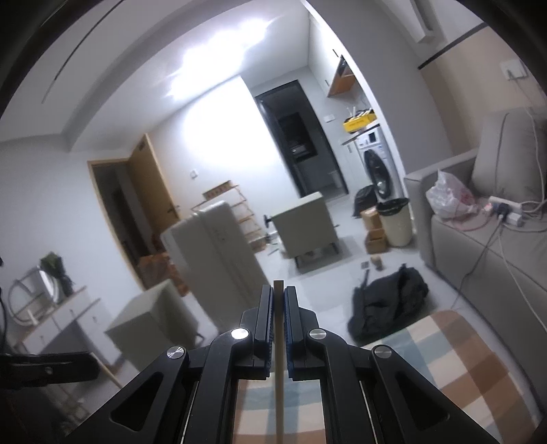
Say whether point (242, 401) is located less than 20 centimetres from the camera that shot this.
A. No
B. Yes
A

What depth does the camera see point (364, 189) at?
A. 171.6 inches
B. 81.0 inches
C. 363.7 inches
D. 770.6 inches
B

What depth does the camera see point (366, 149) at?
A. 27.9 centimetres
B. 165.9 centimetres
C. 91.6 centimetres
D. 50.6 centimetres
B

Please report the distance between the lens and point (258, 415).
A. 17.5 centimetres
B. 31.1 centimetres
B

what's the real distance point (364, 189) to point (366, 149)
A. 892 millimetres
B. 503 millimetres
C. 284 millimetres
B

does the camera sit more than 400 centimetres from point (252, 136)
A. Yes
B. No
B

